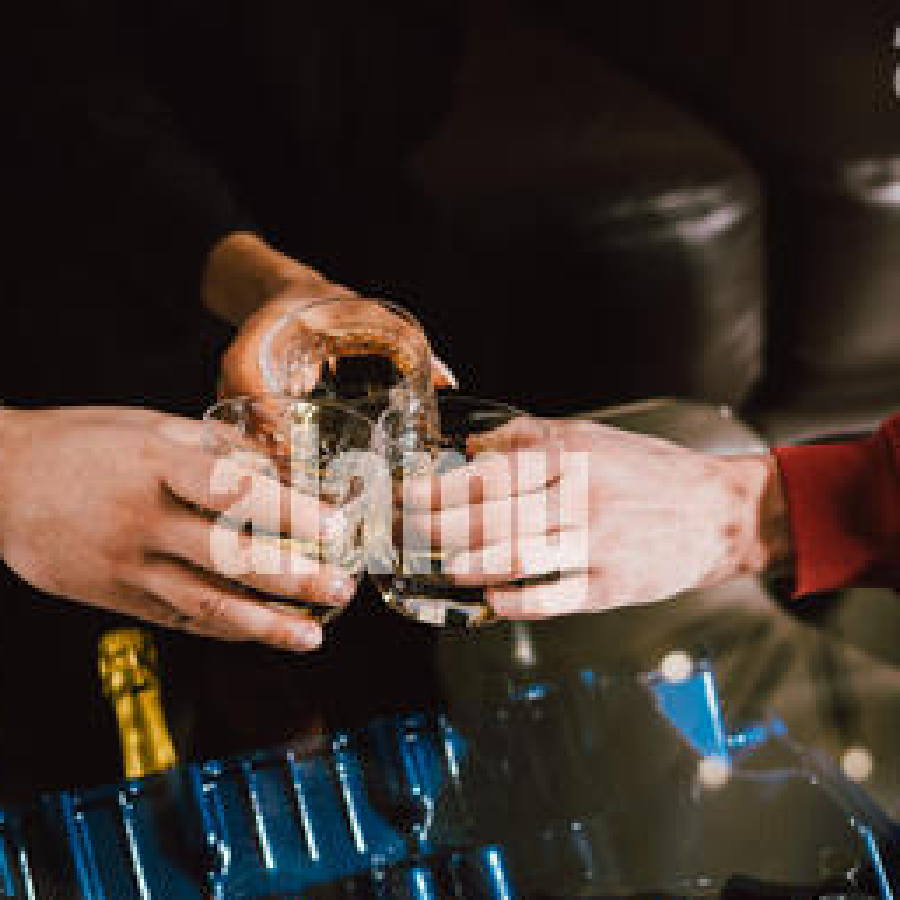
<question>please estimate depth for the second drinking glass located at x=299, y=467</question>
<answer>58.1 centimetres</answer>
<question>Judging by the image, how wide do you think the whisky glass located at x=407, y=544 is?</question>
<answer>6.6 centimetres</answer>
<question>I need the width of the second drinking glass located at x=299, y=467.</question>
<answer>8.8 centimetres</answer>
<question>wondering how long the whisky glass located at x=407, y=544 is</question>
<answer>9.3 centimetres</answer>
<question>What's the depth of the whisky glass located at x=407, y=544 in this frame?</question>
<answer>58.0 centimetres</answer>
